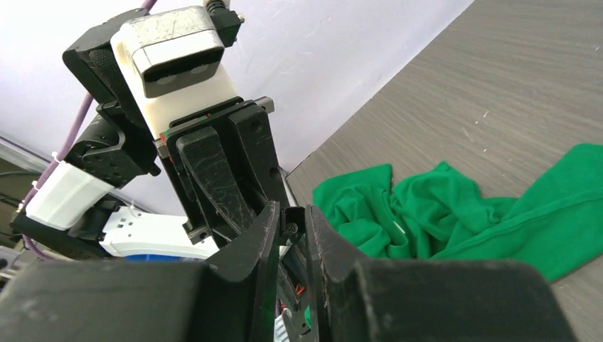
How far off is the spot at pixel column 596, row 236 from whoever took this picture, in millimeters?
288 millimeters

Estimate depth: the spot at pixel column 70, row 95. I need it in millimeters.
558 millimeters

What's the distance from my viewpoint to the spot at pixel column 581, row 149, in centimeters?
33.6 centimeters

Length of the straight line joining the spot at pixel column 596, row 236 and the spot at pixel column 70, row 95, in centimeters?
77.6 centimeters

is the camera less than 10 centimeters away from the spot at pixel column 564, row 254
Nope

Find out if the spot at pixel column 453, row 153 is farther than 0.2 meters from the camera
Yep

